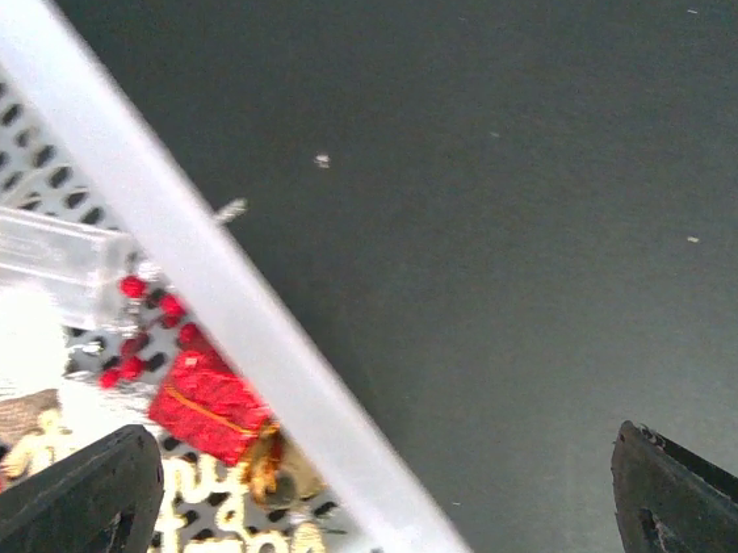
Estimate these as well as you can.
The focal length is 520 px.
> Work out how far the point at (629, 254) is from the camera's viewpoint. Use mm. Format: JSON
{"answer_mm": 181}
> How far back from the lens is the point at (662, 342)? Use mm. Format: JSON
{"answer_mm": 184}
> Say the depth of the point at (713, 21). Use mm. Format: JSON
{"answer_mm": 167}
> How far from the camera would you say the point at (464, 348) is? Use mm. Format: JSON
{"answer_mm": 193}
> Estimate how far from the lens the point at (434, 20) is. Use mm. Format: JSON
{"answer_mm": 177}
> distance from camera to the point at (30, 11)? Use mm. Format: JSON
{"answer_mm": 187}
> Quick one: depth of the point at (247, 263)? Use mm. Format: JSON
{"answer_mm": 198}
